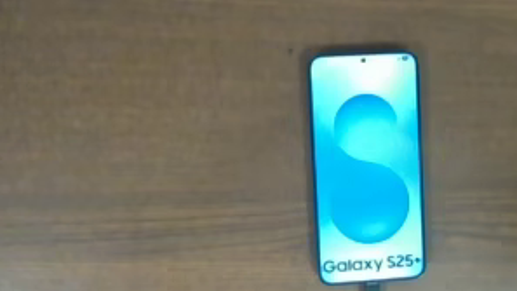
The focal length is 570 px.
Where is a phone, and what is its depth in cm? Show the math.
Pixel: (366, 155)
Edges: (363, 54), (373, 280)
Size in pixels = √((373 - 363)² + (280 - 54)²) = 226 px
True size ≈ 15.7 cm
Distance from the camera = focal length × true size / size in pixels = 570 × 15.7 / 226 = 39.6 cm
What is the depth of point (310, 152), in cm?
39.3
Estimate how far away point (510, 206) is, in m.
0.413
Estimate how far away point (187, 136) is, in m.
0.383
